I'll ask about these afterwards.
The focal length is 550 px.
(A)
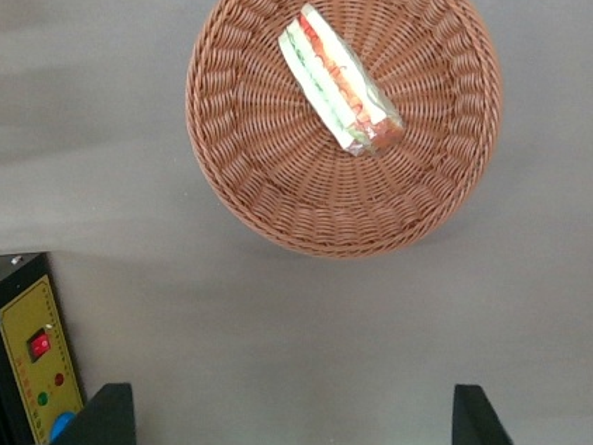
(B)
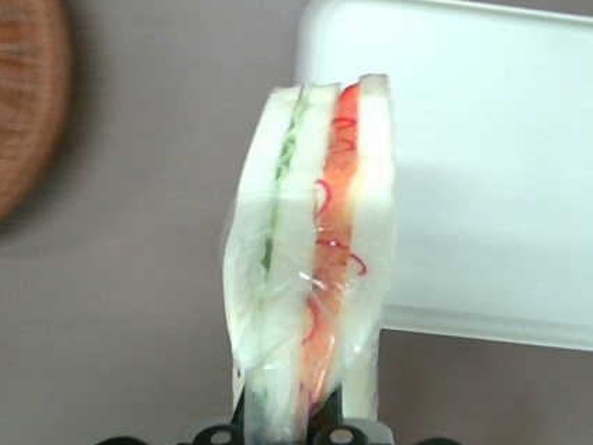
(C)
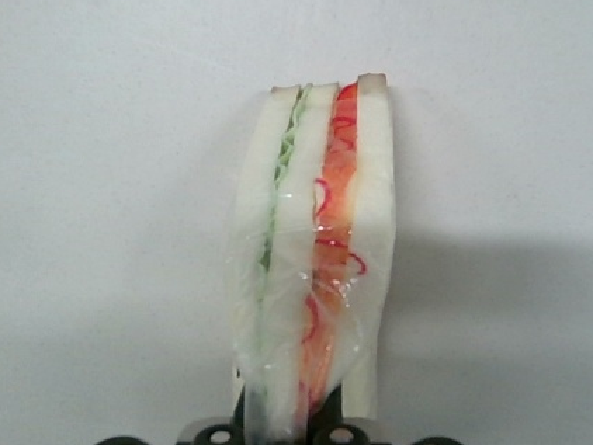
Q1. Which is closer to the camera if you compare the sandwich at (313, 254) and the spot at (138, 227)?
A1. sandwich at (313, 254)

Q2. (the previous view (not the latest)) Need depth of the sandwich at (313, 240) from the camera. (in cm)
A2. 14.7

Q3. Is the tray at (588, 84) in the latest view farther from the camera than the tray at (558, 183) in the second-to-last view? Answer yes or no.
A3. no

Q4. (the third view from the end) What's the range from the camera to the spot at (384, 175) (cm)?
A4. 55.8

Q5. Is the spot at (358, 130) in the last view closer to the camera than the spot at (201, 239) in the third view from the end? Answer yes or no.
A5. yes

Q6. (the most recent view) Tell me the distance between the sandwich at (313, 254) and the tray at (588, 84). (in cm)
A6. 14.9

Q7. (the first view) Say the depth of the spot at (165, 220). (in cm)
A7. 61.2

